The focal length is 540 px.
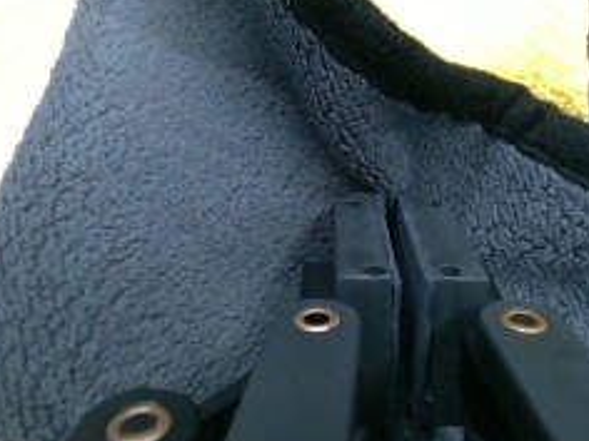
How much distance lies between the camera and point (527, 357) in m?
0.061

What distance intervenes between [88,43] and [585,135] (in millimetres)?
102

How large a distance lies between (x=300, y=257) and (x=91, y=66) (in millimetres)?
57

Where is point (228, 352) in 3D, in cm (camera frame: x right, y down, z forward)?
(-1.1, 2.3, 9.4)

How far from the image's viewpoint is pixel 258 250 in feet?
0.337

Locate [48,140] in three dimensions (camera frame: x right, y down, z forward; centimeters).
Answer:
(-4.5, -1.5, 10.2)

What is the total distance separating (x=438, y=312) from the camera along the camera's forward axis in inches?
2.94

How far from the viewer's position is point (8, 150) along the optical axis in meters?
0.137

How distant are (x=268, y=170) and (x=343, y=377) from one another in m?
0.060

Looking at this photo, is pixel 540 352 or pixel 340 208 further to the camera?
pixel 340 208

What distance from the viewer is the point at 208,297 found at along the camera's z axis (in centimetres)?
9.8

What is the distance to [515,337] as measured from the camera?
2.54 inches

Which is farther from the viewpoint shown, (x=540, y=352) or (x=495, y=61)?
(x=495, y=61)

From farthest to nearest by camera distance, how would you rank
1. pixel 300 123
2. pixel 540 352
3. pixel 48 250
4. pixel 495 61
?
pixel 495 61, pixel 300 123, pixel 48 250, pixel 540 352

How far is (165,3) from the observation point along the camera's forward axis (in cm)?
12.1

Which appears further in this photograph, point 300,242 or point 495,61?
point 495,61

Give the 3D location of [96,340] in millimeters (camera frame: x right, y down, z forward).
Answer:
(-33, 20, 92)

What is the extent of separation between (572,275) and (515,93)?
1.55 inches

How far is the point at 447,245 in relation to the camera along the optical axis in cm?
8.4

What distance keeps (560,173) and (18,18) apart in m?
0.150

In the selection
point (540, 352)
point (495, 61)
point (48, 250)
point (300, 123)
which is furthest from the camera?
point (495, 61)

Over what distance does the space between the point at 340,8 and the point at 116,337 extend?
0.077 metres

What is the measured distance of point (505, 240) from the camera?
0.102m
